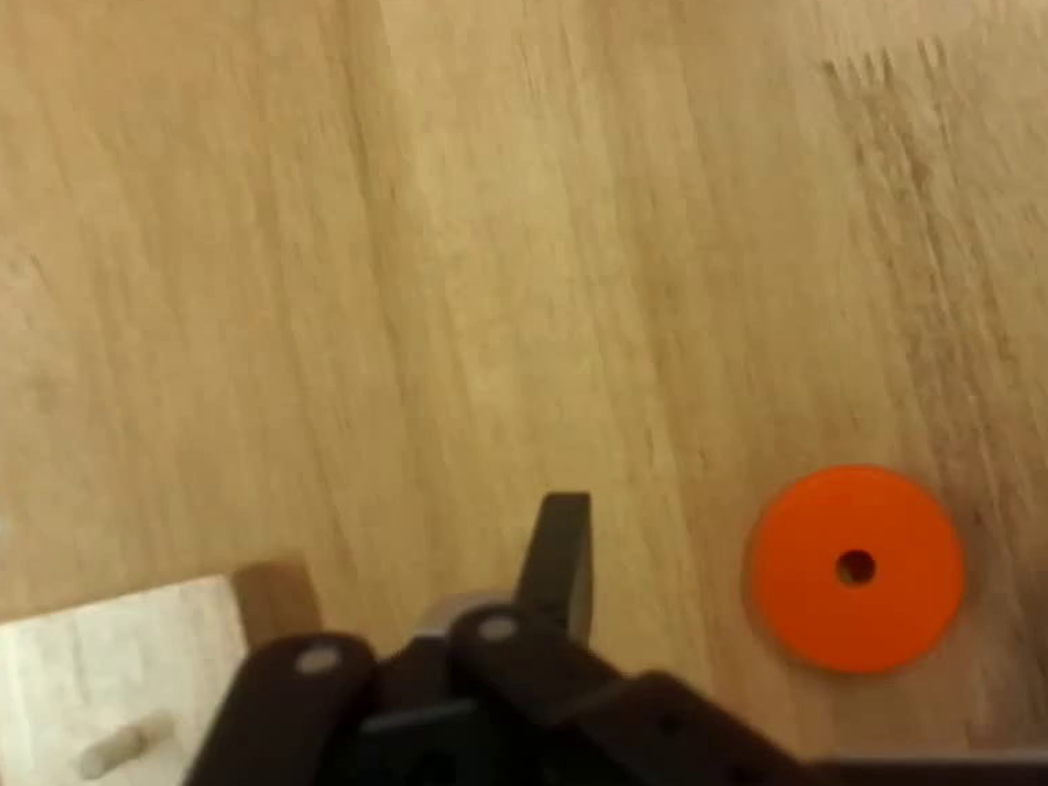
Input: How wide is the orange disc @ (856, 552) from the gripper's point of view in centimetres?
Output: 3.7 centimeters.
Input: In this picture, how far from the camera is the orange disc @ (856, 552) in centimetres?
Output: 18.1 centimeters.
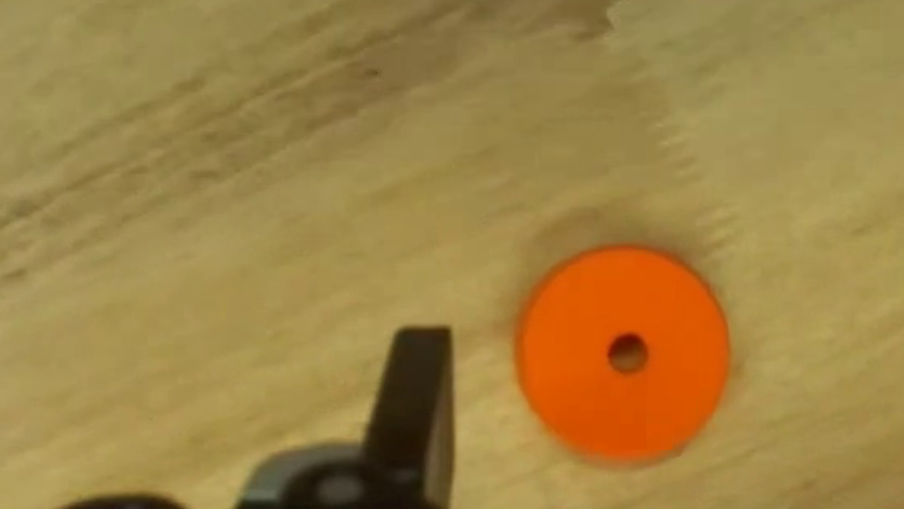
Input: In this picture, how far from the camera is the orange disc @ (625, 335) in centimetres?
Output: 21.1 centimeters.
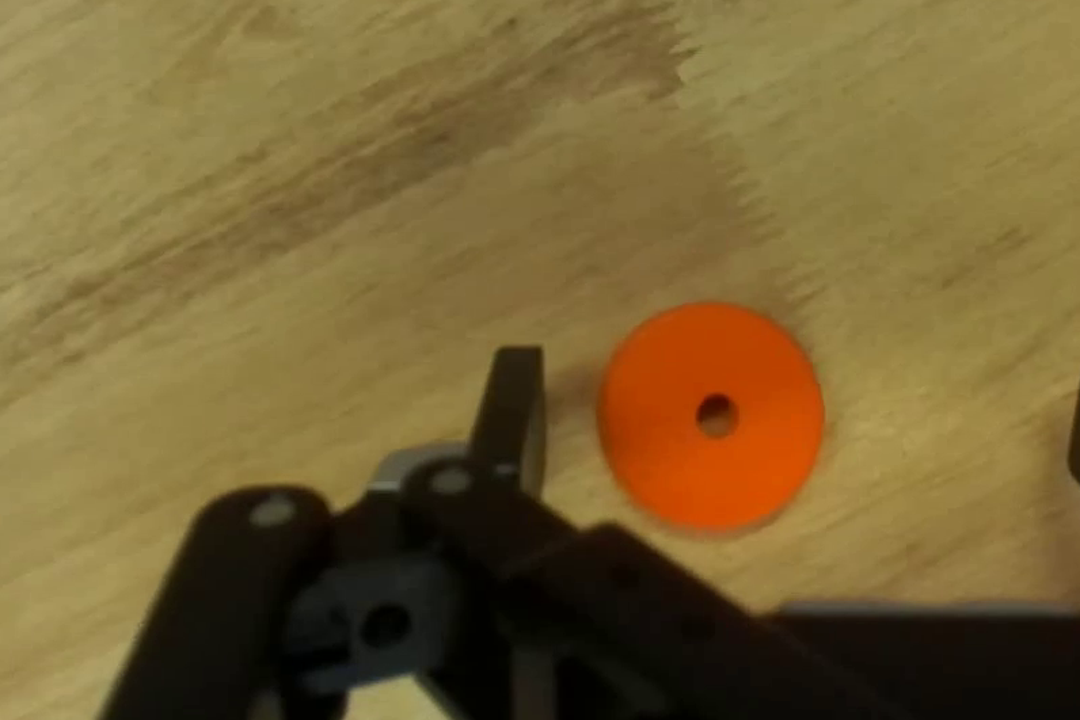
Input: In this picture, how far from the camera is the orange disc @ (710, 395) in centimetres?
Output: 16.6 centimeters.
